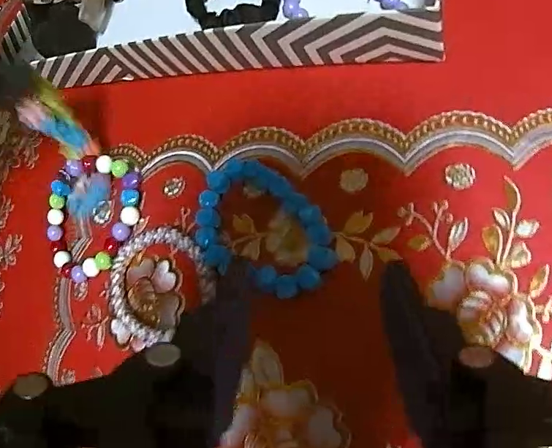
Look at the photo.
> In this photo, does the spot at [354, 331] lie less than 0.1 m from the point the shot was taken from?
No.
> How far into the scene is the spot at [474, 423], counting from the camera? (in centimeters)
About 6.8 cm.
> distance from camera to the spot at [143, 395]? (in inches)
About 2.9 in.
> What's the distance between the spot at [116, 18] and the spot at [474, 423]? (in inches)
About 12.6 in.
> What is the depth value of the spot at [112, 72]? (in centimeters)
About 24.6 cm.
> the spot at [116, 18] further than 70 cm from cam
No.
